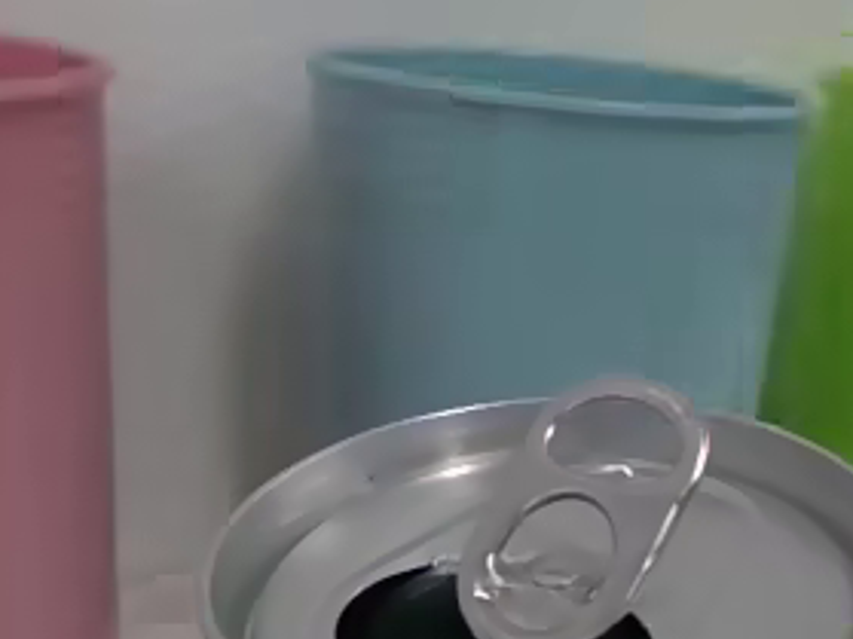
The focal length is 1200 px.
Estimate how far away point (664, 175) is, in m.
0.326
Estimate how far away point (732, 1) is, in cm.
52.0
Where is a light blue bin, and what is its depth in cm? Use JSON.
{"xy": [460, 227], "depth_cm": 32.9}
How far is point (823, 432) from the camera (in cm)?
52.9
